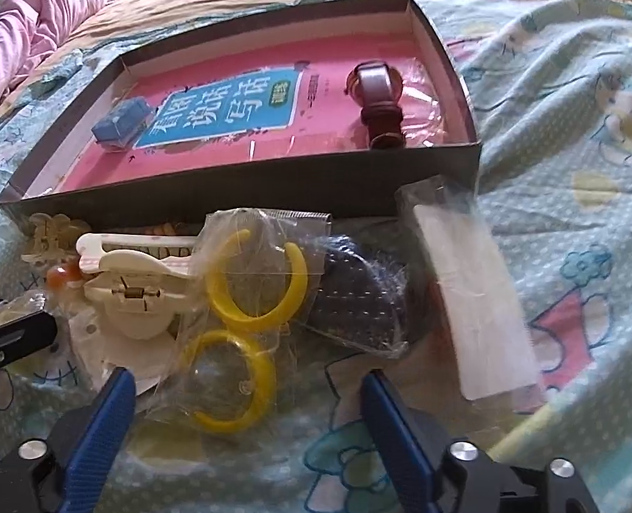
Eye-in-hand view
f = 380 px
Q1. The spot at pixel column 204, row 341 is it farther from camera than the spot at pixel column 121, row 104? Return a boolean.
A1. false

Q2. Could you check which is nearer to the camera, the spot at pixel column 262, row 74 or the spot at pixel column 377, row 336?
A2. spot at pixel column 377, row 336

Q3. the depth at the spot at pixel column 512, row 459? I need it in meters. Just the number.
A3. 0.087

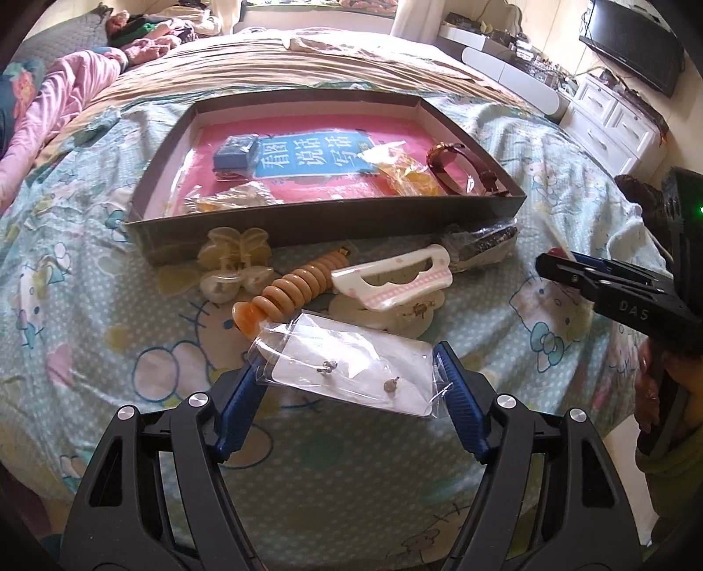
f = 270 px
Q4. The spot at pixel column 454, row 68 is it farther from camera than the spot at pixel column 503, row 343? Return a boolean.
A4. true

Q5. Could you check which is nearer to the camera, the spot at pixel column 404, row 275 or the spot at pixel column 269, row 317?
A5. spot at pixel column 269, row 317

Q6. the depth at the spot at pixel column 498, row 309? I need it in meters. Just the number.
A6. 0.162

